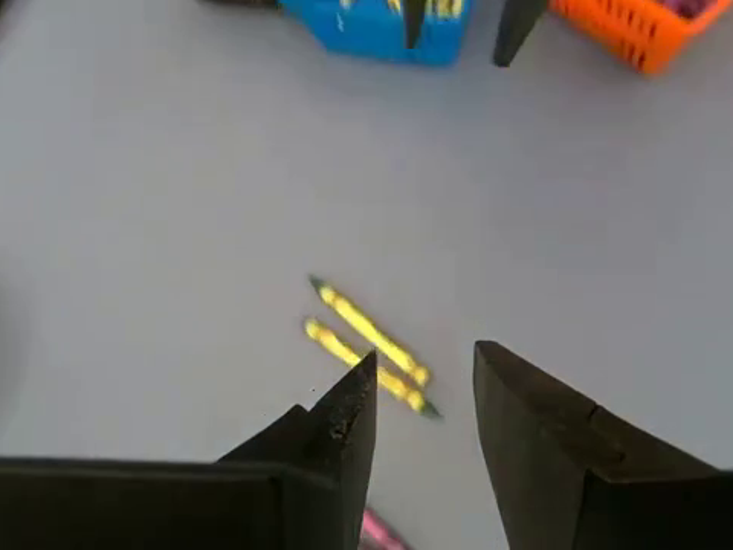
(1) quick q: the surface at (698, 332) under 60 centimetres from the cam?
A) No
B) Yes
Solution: B
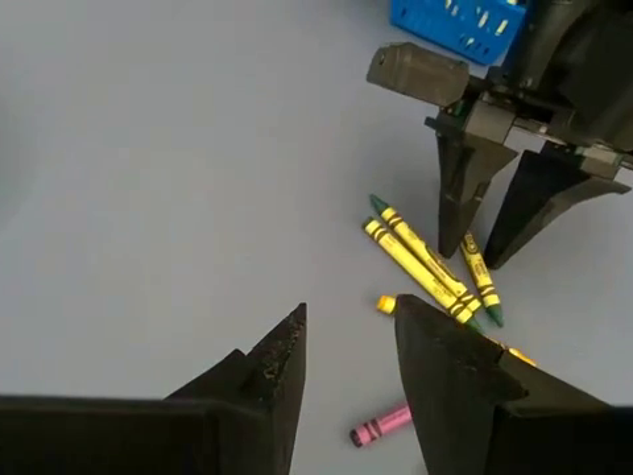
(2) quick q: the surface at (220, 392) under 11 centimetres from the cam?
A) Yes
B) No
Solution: A
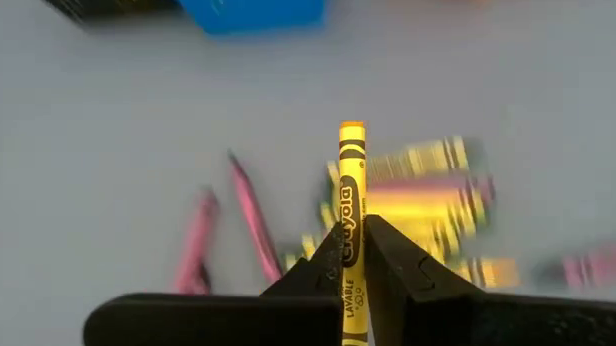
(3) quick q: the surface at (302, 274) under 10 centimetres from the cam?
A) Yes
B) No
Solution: A
